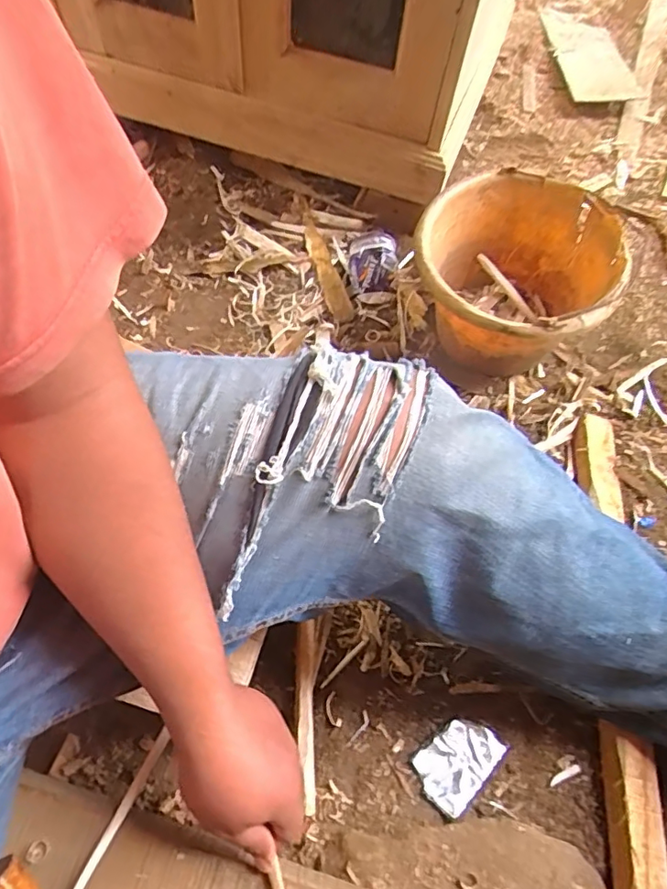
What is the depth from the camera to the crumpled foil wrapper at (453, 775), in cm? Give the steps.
Opposite edges: (492, 731), (425, 798)
Actual size across the view ~ 9.2 cm
Size in pixels = sqrt((492 - 425)**2 + (798 - 731)**2) = 95 px
Focal length ~ 540 px
Depth = focal length * actual size / size in pixels = 540 * 9.2 / 95 = 52.3 cm
